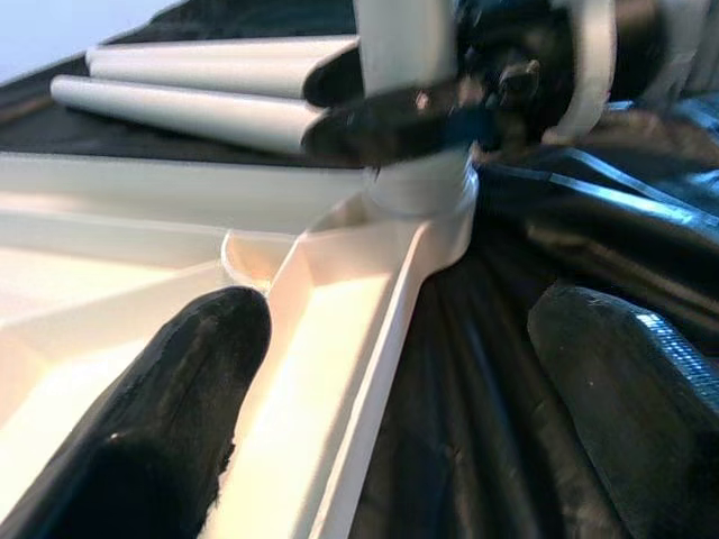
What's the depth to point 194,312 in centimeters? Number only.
7.9
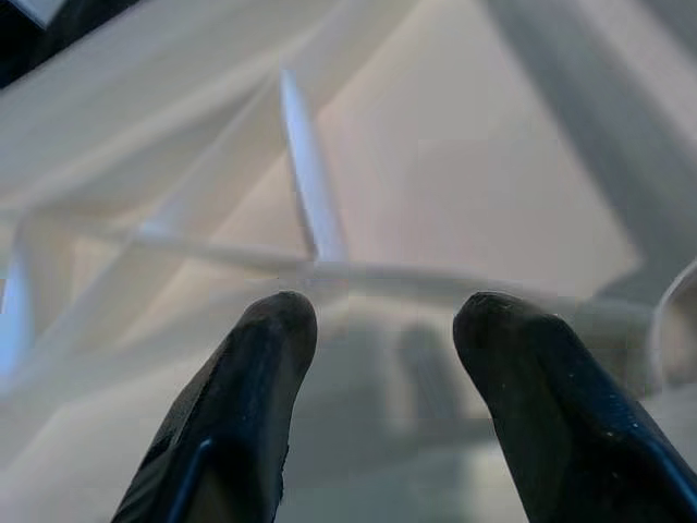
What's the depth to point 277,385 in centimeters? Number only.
7.2
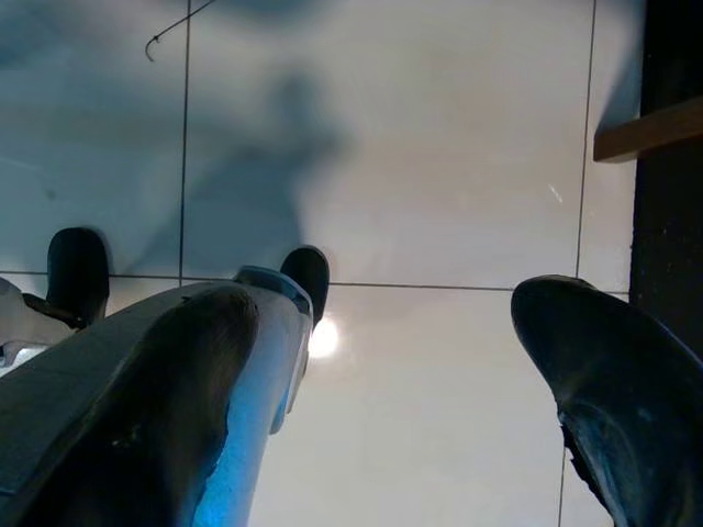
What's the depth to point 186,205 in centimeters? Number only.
57.9
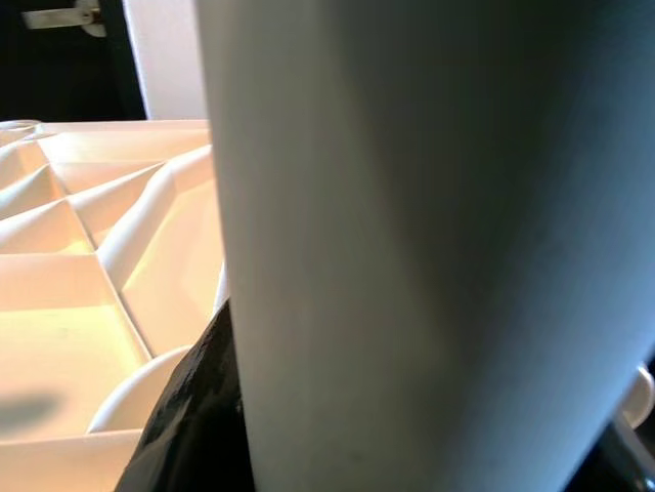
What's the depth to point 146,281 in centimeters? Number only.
20.2
